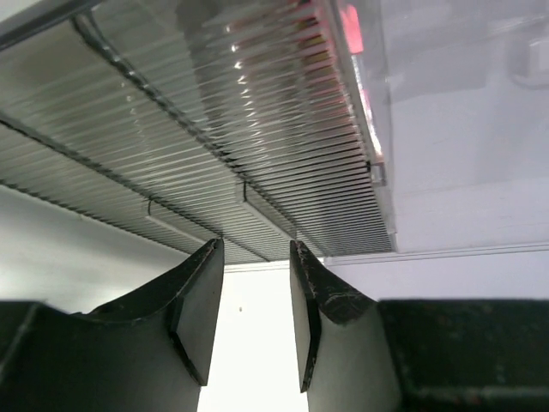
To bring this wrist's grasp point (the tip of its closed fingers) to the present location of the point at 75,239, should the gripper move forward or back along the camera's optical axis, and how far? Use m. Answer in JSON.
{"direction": "forward", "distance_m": 0.035}

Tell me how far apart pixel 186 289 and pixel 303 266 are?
0.123 ft

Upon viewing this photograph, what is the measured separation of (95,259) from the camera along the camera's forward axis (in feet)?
0.64

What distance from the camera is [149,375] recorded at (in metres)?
0.06

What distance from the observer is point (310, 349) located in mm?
74

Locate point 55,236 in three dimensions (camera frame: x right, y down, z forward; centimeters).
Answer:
(-11.0, 1.4, 17.3)

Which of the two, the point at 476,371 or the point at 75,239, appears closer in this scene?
the point at 476,371

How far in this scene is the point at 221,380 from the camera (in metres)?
0.30

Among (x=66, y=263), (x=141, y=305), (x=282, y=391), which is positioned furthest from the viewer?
(x=282, y=391)

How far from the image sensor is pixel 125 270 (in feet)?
0.70

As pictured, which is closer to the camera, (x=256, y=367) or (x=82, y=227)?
(x=82, y=227)

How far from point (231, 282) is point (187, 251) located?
0.08m

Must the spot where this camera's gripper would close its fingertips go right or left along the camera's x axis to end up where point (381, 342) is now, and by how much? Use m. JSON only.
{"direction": "right", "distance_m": 0.018}

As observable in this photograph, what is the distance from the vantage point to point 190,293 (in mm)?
89

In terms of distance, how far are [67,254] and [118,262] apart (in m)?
0.04

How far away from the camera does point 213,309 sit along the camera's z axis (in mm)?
123

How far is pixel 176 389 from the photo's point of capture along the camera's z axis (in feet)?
0.25

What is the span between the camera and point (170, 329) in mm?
73

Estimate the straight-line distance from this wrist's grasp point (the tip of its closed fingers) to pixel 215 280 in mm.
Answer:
28

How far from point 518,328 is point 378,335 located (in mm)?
13

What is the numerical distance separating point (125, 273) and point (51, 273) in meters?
0.05

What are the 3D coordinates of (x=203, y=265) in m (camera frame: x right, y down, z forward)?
(-0.021, 0.018, 0.109)

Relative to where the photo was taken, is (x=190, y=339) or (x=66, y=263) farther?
(x=66, y=263)

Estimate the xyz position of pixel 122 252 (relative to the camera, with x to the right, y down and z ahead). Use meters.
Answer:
(-0.092, 0.028, 0.213)

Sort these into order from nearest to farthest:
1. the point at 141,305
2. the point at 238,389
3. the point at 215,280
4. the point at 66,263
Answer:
the point at 141,305 → the point at 215,280 → the point at 66,263 → the point at 238,389

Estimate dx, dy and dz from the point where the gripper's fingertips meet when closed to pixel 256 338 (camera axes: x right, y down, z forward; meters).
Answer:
(-0.008, 0.125, 0.220)
